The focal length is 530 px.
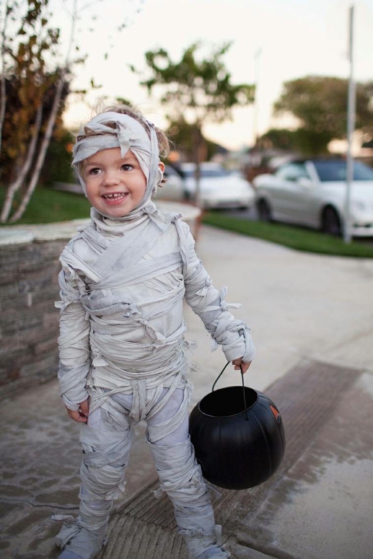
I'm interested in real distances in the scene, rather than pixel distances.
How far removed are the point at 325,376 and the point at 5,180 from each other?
4.54 metres

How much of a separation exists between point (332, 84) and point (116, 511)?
37.4 m

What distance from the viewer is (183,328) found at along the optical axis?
1.89 meters

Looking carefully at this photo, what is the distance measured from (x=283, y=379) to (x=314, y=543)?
1514 mm

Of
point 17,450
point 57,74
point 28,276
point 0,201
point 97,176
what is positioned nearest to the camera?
point 97,176

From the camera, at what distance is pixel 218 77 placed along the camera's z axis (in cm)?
1252

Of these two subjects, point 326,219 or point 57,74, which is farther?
point 326,219

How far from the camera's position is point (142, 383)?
1790 mm

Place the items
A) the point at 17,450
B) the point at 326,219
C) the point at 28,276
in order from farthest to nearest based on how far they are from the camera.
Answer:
the point at 326,219 > the point at 28,276 > the point at 17,450

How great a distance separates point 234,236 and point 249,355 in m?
7.39

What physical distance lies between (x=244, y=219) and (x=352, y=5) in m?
4.85

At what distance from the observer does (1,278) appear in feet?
9.41

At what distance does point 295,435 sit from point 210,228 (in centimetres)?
743

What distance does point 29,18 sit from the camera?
3691 millimetres

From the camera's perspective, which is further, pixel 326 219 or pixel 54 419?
pixel 326 219

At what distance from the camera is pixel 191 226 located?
611 cm

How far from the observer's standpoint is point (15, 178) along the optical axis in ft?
15.6

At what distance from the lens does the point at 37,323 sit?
10.3 feet

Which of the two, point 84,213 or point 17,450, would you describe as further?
point 84,213

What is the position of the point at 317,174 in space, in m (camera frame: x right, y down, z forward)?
(2.43, -1.95, 9.83)

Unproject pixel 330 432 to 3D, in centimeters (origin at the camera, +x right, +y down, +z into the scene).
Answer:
(76, 81, 279)

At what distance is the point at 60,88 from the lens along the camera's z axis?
4176 millimetres

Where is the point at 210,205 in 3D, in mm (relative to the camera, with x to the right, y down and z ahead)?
(603, -1883, 13469)
